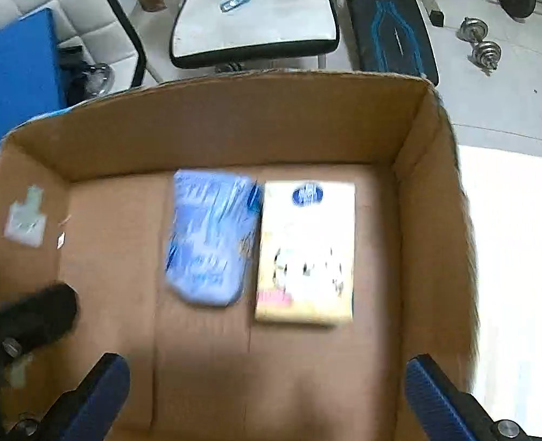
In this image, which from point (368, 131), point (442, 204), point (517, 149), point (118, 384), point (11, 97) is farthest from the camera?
point (517, 149)

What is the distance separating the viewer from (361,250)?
0.868ft

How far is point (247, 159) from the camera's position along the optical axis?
0.936ft

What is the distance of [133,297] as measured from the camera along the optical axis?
27.7 centimetres

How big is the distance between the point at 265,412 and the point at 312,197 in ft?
0.57

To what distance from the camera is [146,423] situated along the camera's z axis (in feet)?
0.79

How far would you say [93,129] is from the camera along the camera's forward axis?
23.4 cm

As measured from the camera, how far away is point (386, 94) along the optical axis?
19.4cm

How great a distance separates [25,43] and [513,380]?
1096 mm

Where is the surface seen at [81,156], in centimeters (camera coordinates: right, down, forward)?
(-17.5, -6.4, 27.0)

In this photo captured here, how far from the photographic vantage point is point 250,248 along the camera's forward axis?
0.25 metres

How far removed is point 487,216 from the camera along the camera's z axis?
0.27m

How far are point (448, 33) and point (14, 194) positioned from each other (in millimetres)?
1664

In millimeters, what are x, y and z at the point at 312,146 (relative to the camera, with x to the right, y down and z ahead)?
(33, -60, 262)

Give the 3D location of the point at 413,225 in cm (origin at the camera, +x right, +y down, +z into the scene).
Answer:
(10.7, 0.2, 23.3)

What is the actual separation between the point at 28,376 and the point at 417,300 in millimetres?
344

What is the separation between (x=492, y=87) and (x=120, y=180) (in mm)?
1453

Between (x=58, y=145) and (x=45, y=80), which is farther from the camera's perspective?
(x=45, y=80)

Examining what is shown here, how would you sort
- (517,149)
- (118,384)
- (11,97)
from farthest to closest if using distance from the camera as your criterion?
(517,149) > (11,97) > (118,384)

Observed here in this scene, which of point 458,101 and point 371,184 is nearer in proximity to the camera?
point 371,184

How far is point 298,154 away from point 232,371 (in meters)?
0.19

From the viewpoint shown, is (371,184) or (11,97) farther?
(11,97)

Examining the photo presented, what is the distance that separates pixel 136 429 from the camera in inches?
9.41
